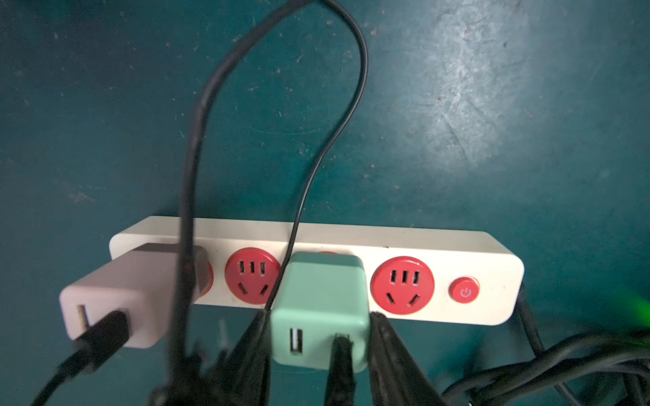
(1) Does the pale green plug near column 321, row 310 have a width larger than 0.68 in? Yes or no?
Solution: yes
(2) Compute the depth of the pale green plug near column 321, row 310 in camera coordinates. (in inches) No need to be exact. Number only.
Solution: 4
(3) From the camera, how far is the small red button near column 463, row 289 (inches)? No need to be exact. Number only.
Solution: 5
